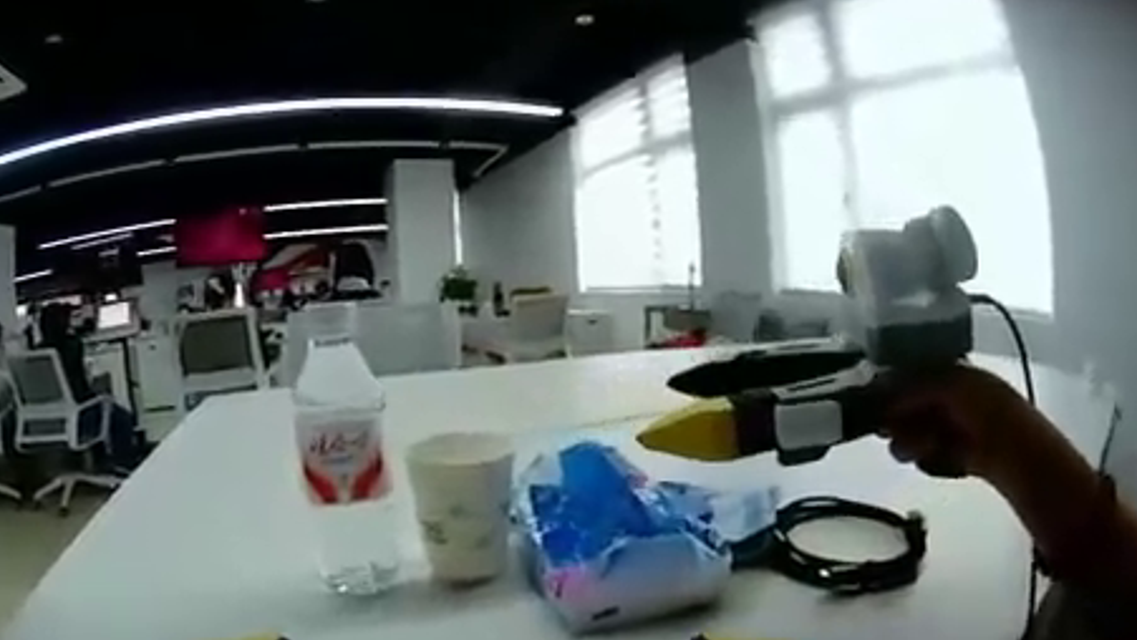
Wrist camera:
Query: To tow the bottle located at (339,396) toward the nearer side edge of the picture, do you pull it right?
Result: no
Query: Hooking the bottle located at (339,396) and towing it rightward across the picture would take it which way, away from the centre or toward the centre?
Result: toward the centre
